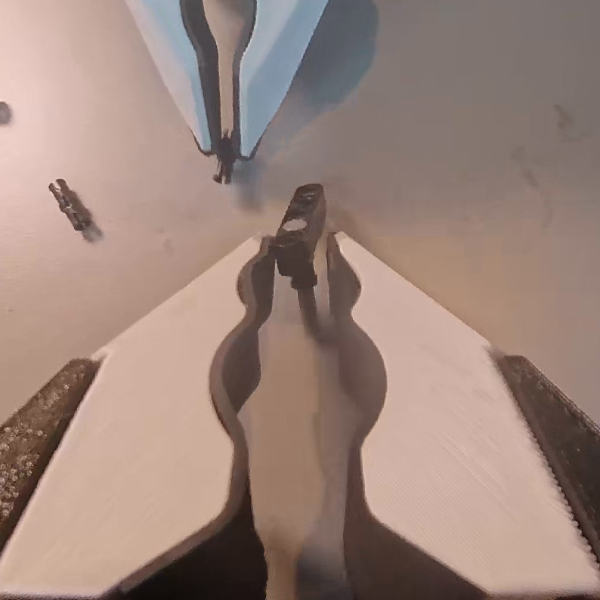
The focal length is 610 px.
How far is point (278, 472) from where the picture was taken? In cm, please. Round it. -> 15 centimeters.
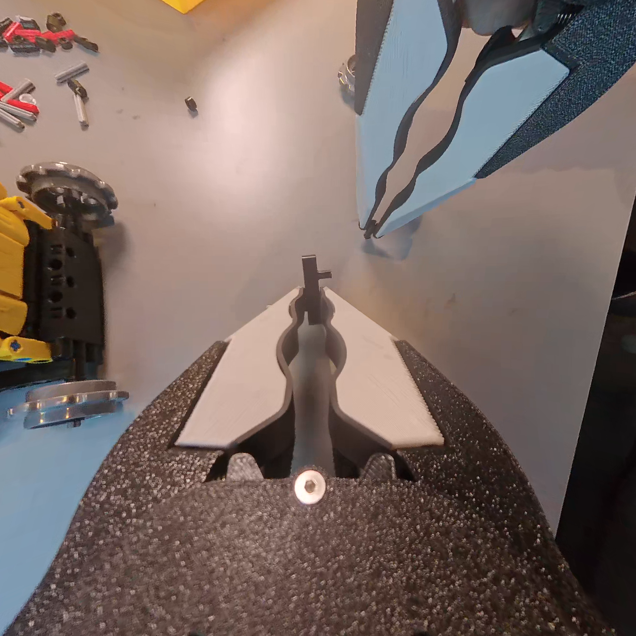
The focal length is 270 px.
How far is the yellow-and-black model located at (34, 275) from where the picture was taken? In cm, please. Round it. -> 12 centimeters.
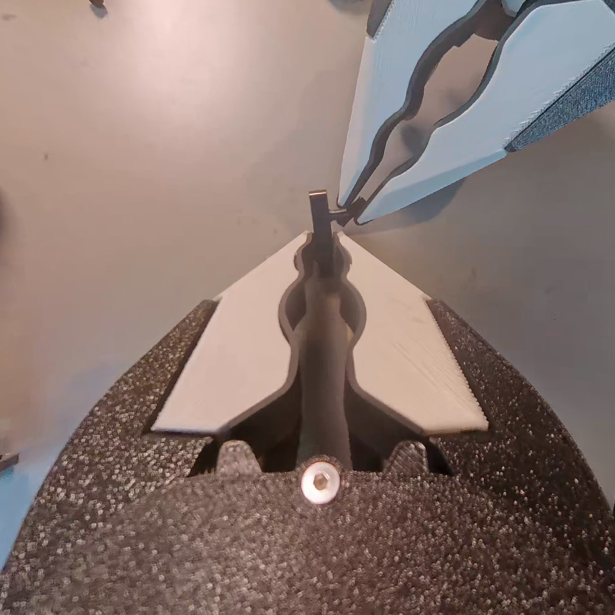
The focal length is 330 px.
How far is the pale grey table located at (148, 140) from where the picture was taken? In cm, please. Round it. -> 15 centimeters.
